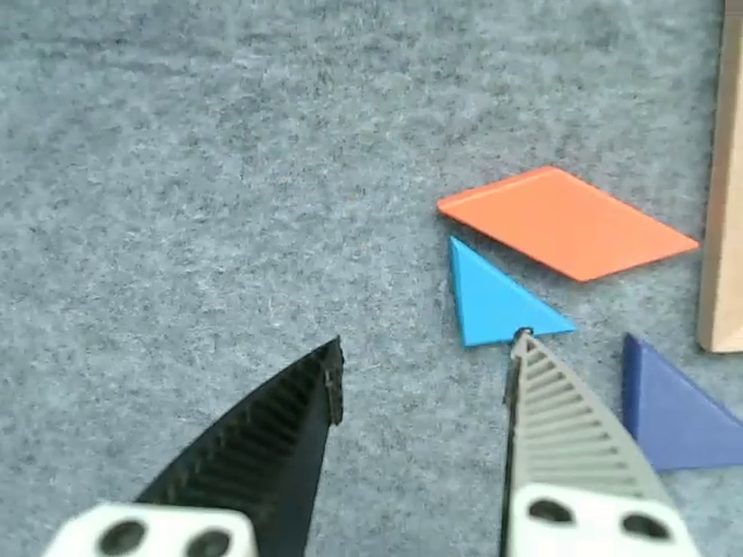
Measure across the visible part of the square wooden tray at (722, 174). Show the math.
Real size ≈ 8.5 cm
Edges: (719, 56), (719, 353)
Apparent size = 353 - 56 = 297 px
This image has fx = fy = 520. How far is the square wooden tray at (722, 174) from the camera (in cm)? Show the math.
Distance from the camera = focal length * real size / apparent size = 520 * 8.5 / 297 = 14.9 cm
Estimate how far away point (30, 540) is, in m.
0.203
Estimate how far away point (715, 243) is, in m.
0.152
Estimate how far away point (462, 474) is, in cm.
18.4
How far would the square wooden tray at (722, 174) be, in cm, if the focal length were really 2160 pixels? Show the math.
Distance from the camera = focal length * real size / apparent size = 2160 * 8.5 / 297 = 61.8 cm
